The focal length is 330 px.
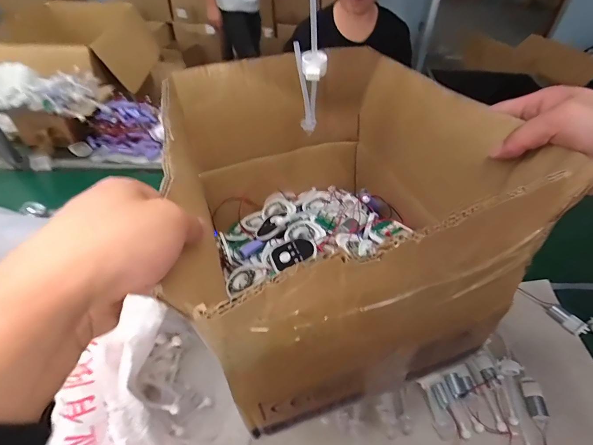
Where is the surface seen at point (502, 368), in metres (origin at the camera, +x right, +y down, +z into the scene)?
(0.348, 0.246, 0.532)

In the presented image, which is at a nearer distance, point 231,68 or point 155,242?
point 155,242

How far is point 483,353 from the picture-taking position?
544mm

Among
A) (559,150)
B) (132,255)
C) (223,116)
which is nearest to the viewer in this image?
(132,255)

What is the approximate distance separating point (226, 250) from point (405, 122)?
295mm

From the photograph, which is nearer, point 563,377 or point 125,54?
point 563,377

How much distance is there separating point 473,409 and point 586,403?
0.634ft

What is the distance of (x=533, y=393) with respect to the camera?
501 mm

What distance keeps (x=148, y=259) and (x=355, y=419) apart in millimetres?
452

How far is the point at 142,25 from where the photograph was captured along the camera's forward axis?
84.39 inches

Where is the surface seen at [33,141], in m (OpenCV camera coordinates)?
(-0.806, -0.247, 1.054)

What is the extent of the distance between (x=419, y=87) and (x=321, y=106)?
18.1 cm

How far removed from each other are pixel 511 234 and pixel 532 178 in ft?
0.292

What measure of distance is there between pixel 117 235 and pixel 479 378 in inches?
22.90

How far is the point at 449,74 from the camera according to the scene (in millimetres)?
1141

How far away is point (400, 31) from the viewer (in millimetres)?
1232

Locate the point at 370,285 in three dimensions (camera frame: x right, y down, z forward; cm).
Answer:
(4.7, 4.0, 20.3)

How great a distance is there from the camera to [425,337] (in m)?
0.276

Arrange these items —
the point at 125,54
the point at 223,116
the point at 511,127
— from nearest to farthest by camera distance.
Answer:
the point at 511,127, the point at 223,116, the point at 125,54

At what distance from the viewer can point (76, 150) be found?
42.29 inches

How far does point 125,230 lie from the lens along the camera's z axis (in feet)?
0.511

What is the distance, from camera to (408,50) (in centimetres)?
126.8

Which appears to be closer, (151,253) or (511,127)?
(151,253)
